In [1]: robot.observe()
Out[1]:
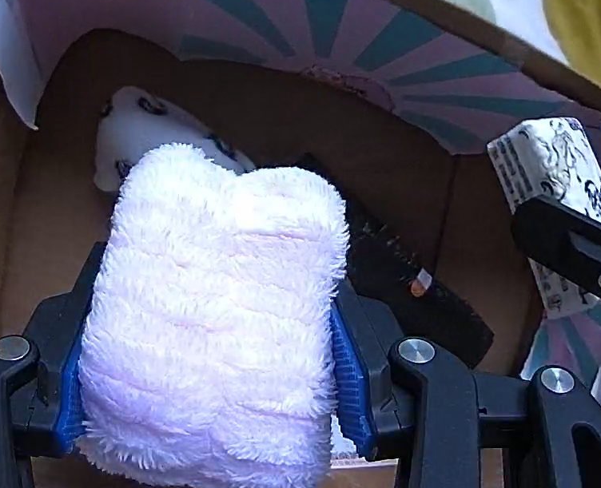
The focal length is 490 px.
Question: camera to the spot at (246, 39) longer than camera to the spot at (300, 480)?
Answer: Yes.

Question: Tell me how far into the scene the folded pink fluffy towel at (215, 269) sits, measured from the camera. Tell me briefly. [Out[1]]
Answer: I'd estimate 9.7 centimeters.

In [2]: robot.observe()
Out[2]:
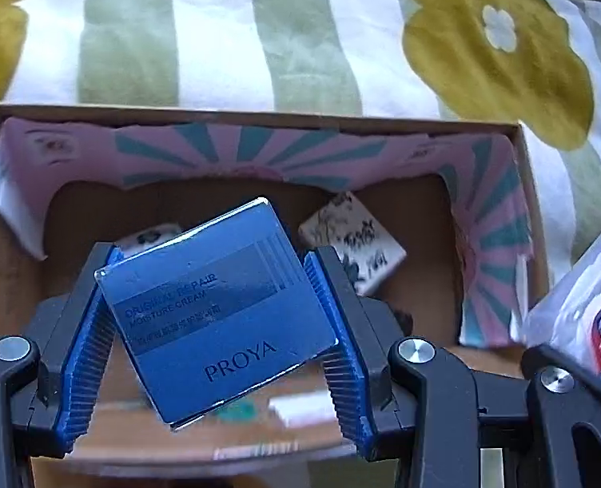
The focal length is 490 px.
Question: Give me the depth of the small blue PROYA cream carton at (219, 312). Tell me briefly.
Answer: The camera is 9.3 centimeters from the small blue PROYA cream carton at (219, 312).

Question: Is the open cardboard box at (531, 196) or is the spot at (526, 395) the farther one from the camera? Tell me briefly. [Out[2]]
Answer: The open cardboard box at (531, 196) is further away.

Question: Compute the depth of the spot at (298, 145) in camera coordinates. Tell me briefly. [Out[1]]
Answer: Roughly 23.7 centimeters from the viewpoint.

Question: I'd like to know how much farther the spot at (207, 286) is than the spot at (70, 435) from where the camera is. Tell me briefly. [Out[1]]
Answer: The spot at (207, 286) sits 2.1 centimeters further back.

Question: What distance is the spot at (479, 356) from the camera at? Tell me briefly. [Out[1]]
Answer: 25.9 centimeters, roughly.

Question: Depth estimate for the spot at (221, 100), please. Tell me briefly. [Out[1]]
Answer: Depth: 22.2 centimeters.

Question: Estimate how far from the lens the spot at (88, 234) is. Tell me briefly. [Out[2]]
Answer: It's 31.4 centimeters away.

